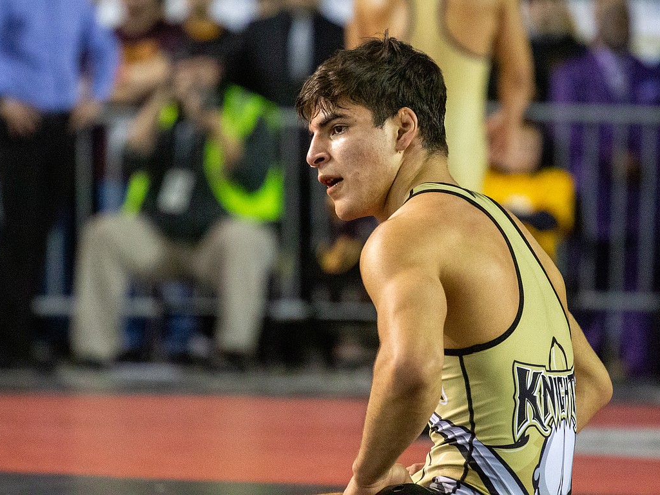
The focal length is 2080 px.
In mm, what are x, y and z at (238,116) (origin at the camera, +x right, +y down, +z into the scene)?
(-574, -821, 13068)

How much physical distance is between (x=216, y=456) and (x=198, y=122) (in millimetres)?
5598

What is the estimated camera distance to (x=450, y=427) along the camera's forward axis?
366cm

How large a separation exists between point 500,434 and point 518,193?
9074 millimetres

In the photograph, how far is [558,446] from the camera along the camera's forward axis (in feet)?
12.1

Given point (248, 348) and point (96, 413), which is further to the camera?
point (248, 348)

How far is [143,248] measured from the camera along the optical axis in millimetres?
12871

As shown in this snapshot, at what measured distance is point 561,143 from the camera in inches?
557

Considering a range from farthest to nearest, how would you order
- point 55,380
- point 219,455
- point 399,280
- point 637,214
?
point 637,214 > point 55,380 > point 219,455 > point 399,280

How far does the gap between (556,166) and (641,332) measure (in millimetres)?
1273

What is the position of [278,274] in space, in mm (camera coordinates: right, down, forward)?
(-340, 175, 13600)

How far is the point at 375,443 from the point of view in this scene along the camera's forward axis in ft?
10.9

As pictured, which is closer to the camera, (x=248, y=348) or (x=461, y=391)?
(x=461, y=391)

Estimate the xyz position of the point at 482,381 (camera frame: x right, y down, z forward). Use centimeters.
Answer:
(26, 23, 352)

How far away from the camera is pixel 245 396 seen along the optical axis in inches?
436

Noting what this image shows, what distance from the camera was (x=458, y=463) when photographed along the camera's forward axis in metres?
3.64

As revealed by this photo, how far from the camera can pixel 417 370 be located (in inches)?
124

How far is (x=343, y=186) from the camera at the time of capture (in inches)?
151

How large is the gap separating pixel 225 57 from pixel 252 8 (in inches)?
142

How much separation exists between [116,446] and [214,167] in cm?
521

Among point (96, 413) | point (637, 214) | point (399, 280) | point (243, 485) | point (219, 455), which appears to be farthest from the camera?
point (637, 214)

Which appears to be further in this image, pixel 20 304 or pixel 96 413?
pixel 20 304

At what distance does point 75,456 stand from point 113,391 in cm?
364
